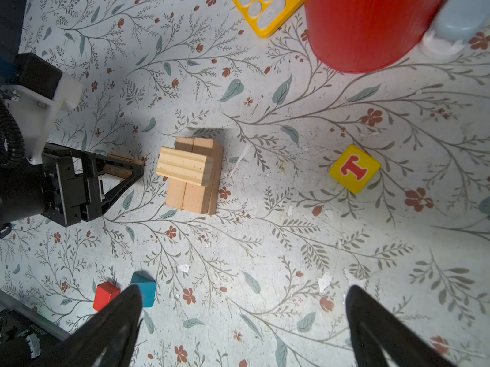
Q1. How much must you move, and which ways, to put your fingers on the yellow cube near (355, 168) in cm? Positive means left and up and forward.
A1. (-9.4, +1.8, +9.5)

